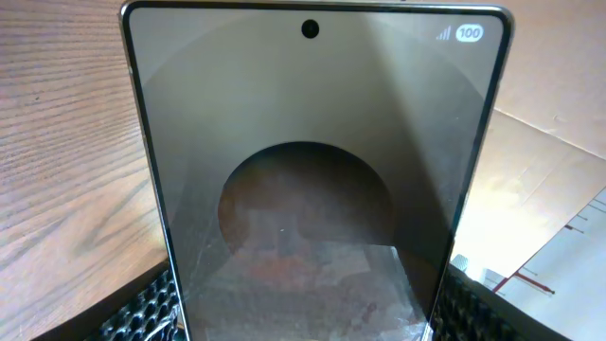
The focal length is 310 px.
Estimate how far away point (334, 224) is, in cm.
8.2
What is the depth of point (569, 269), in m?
2.929
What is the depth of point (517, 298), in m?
3.278
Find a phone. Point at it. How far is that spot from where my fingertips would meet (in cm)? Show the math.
Where the fingertips would meet: pixel (302, 280), depth ≈ 9.5 cm
Phone: pixel (314, 102), depth ≈ 6.9 cm
Ahead = object depth - fingertip depth = 6.9 - 9.5 = -2.6 cm
Right of the fingertips ≈ 0.3 cm
Down from the fingertips ≈ -4.9 cm
Straight-line distance = √(ahead² + right² + down²) = √((-2.6)² + 0.3² + (-4.9)²) = 5.6 cm
